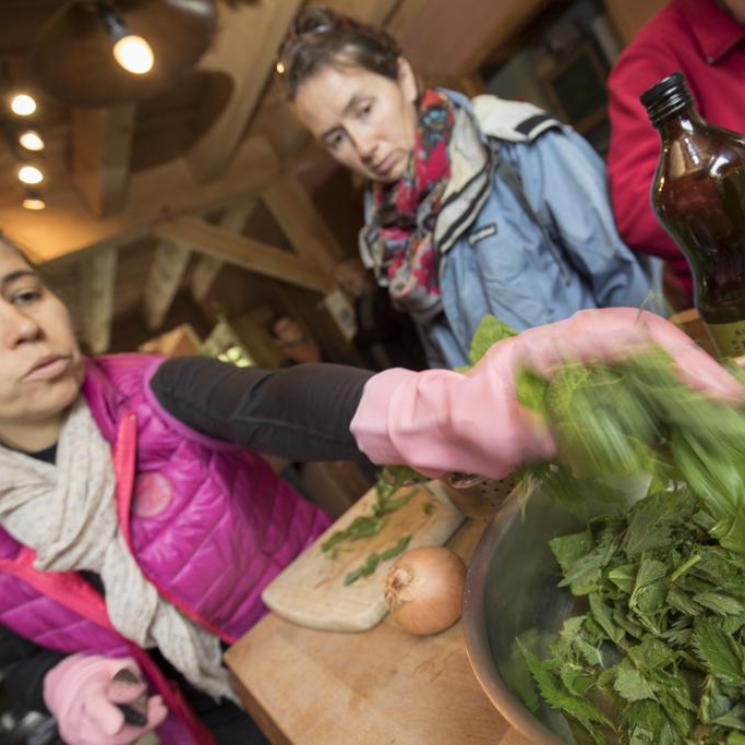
<question>Using depth, how far is the patterned scarf @ (415, 214) from the cream knitted scarf @ (84, 533)?
a. 32.3 cm
b. 61.8 cm</question>
<answer>b</answer>
<question>Tell me how far into the scene the cream knitted scarf @ (84, 533) sits, measured from the camera.
a. 142.2 cm
b. 73.0 cm</question>
<answer>b</answer>
<question>What's farther from the viewpoint: the patterned scarf @ (415, 214) or the onion @ (425, 590)?
a. the onion
b. the patterned scarf</question>
<answer>b</answer>
<question>At what distance from the camera does the dark glass bottle @ (733, 231) appear?
a. 50.9 cm
b. 90.7 cm</question>
<answer>a</answer>
<question>What depth does the camera see the pink rubber glove @ (491, 406) at?
a. 39.6 cm
b. 88.1 cm
c. 59.0 cm
d. 26.5 cm</question>
<answer>a</answer>
<question>In this picture, how far from the camera is the point at (559, 200)?
a. 89.4 cm
b. 46.7 cm</question>
<answer>a</answer>
